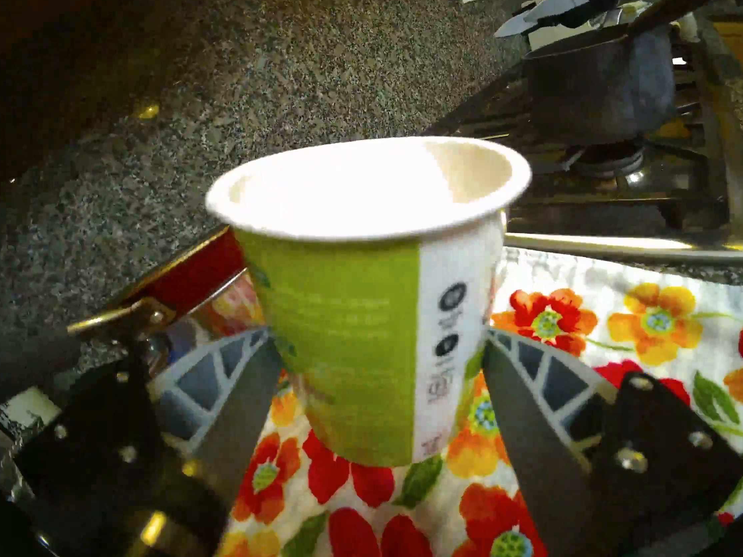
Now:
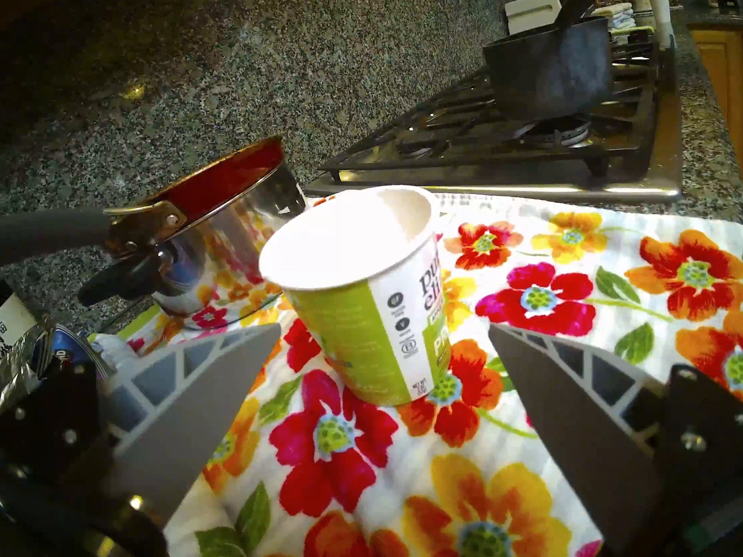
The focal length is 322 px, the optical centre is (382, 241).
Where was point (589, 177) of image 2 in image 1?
[663, 230]
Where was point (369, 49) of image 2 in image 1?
[382, 63]
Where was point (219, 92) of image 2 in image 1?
[222, 124]
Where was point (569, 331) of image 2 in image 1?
hidden
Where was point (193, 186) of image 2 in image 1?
[179, 276]
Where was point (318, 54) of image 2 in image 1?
[328, 73]
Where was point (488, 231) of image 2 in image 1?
[549, 306]
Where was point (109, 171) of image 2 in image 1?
[106, 221]
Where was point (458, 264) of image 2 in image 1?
hidden
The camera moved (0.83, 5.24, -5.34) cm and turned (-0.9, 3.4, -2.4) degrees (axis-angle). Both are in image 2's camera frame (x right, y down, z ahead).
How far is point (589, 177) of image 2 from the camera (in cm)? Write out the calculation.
In image 1: (663, 230)
Lens distortion: too large to triangulate
Depth by eye ≈ 27.1 cm
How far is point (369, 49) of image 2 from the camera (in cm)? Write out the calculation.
In image 1: (382, 63)
Lens distortion: too large to triangulate
Depth by eye ≈ 69.3 cm
